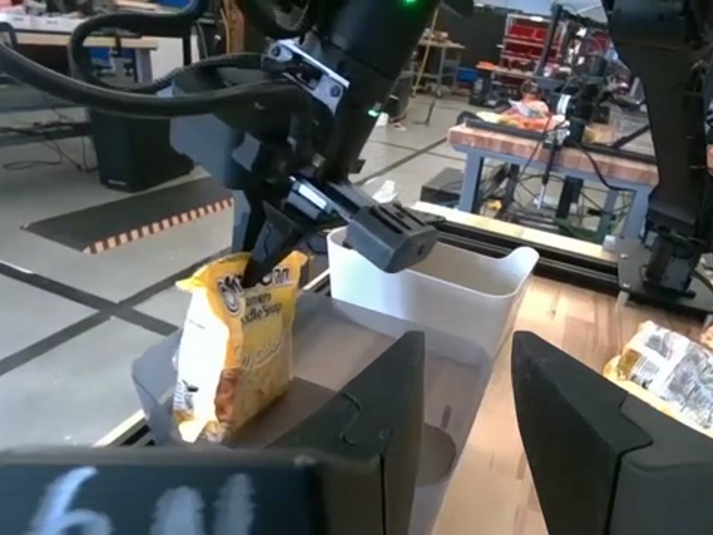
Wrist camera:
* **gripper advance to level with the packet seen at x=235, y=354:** 15.3 cm
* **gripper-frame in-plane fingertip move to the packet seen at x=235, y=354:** 12.6 cm to the left, 8.7 cm down
